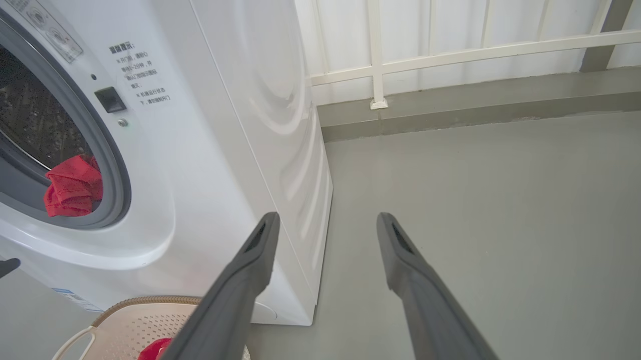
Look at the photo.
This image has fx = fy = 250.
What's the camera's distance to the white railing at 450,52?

100cm from the camera.

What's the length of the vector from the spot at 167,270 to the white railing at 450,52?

Roughly 123cm in a straight line.

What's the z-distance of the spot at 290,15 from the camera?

Close to 48cm.

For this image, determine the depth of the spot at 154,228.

Looks like 36cm.

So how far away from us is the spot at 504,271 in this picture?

It's 51cm away.

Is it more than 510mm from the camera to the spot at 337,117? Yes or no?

Yes.

